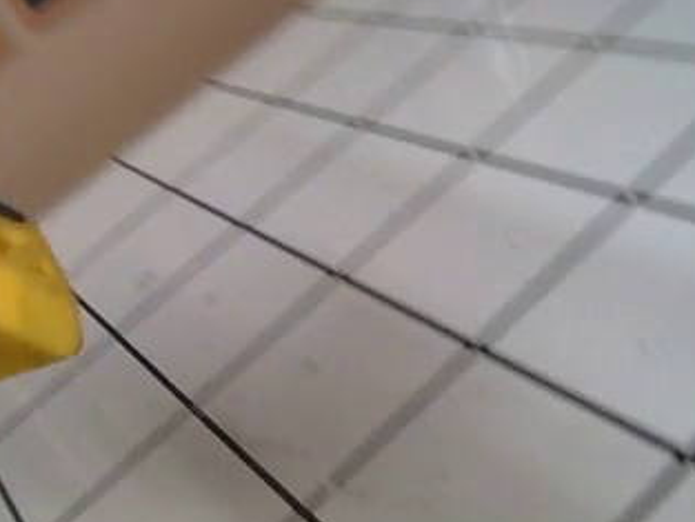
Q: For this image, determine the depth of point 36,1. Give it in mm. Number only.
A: 687
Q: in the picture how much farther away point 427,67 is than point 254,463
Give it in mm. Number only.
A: 203
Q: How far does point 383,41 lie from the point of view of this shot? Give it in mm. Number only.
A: 634
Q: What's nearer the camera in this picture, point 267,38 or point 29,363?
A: point 29,363
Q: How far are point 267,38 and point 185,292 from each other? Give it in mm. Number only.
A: 308
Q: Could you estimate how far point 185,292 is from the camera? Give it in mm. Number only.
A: 500
